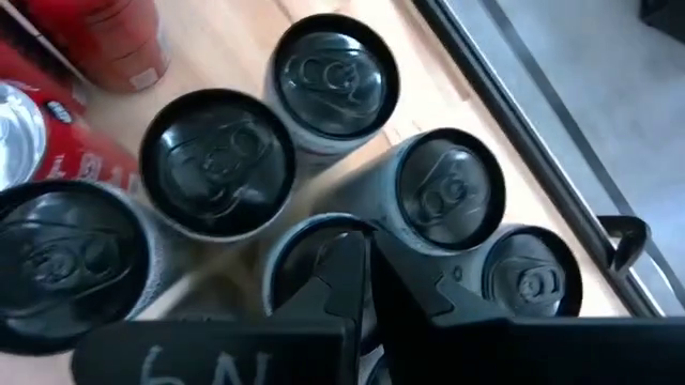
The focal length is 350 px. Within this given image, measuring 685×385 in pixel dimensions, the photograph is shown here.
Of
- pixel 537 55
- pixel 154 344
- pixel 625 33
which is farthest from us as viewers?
pixel 625 33

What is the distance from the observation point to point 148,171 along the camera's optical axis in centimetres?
11.8

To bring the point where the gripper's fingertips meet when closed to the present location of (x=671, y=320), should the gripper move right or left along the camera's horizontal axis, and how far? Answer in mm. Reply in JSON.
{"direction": "right", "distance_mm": 24}

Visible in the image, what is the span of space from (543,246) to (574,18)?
2052 mm

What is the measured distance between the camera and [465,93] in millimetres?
399

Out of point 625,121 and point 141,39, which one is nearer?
point 141,39

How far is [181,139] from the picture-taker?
123mm

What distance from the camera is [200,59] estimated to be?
28.0 centimetres

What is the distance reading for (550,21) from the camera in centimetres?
164.2

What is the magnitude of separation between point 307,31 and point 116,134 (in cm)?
18.9

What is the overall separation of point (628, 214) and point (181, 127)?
207.0 cm

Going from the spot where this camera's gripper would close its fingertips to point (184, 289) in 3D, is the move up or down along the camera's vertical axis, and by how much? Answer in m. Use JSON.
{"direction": "down", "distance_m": 0.054}

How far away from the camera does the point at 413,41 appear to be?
38.9 cm

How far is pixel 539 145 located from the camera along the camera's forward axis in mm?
402

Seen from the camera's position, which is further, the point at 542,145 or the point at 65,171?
the point at 542,145

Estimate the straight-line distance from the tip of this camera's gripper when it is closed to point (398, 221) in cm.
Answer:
3.6

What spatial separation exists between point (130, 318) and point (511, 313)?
0.15m

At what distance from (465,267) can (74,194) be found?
0.491ft

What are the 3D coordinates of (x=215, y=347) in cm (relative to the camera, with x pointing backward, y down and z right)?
(-3.6, 1.6, -1.3)

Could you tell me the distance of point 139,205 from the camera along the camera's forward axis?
0.12 m

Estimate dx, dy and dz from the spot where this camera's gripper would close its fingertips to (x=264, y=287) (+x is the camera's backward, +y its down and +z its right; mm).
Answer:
(-15, 16, -37)

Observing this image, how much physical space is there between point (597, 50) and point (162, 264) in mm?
2191

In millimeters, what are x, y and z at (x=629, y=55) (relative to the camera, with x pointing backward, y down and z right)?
(-1753, -694, 1482)

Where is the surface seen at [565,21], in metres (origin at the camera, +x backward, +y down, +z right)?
(-1.669, -0.822, 1.100)

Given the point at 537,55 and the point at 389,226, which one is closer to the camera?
the point at 389,226

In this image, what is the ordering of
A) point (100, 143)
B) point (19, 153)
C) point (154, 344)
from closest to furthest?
1. point (154, 344)
2. point (19, 153)
3. point (100, 143)

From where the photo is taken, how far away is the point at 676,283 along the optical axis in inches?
64.73
